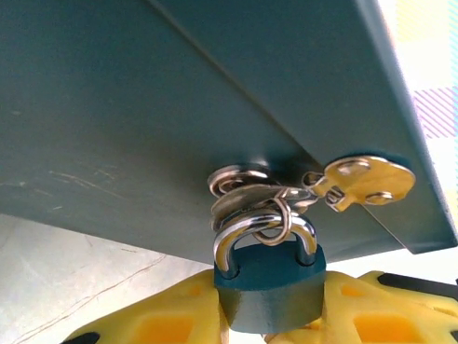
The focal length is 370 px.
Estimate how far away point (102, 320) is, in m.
0.07
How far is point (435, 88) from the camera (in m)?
0.63
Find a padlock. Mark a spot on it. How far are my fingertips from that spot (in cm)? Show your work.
Where the fingertips would meet: at (273, 293), depth: about 9.3 cm
Padlock: at (270, 286), depth: about 7.3 cm
Ahead = object depth - fingertip depth = 7.3 - 9.3 = -2.0 cm
Right of the fingertips: about -0.1 cm
Down from the fingertips: about -0.9 cm
Distance = sqrt(ahead^2 + right^2 + down^2) = sqrt((-2.0)^2 + (-0.1)^2 + (-0.9)^2) = 2.2 cm
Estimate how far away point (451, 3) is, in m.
0.62
